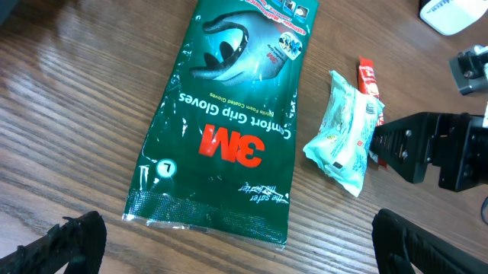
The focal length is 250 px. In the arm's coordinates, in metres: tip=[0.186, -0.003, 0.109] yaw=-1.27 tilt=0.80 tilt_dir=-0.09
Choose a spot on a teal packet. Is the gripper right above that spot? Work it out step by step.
Teal packet: at (210, 186)
Where the gripper would land: (188, 213)
Gap right in the picture ~ 0.017 m
Gap up in the picture ~ 0.023 m
Picture right, in the arm's axes = (cos(yaw), sin(yaw)) = (cos(-1.27), sin(-1.27)) = (0.296, -0.955)
Picture up, in the arm's axes = (-sin(yaw), cos(yaw)) = (0.955, 0.296)
Move = gap right * picture right + gap up * picture up = 0.017 * (0.296, -0.955) + 0.023 * (0.955, 0.296) = (0.027, -0.009) m
Target = tip + move = (0.186, -0.003) + (0.027, -0.009) = (0.213, -0.012) m
Distance to move = sqrt(0.027**2 + (-0.009)**2) = 0.028 m
Lined up (within 0.02 m)? 0.028 >= 0.02, so no
